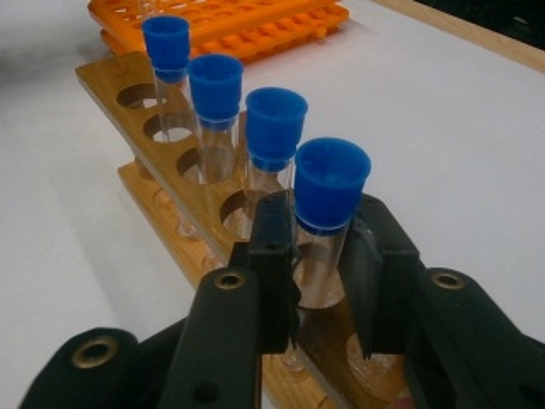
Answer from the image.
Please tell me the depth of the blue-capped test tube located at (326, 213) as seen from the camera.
77 mm, roughly.
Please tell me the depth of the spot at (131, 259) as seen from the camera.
214 mm, roughly.
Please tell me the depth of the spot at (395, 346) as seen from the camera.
79 mm, roughly.
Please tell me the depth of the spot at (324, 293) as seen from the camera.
93 mm, roughly.
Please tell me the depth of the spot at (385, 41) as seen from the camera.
397 mm, roughly.
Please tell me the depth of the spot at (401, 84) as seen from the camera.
339 mm, roughly.
